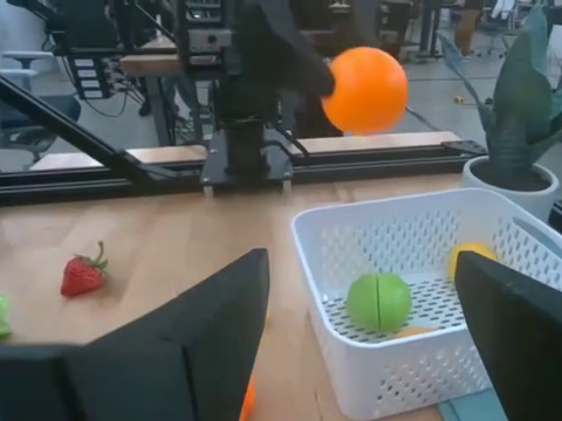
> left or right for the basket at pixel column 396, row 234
right
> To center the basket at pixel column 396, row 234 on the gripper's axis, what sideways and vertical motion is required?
4.9 cm right; 9.3 cm down
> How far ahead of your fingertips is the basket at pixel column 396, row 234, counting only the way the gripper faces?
22.6 cm
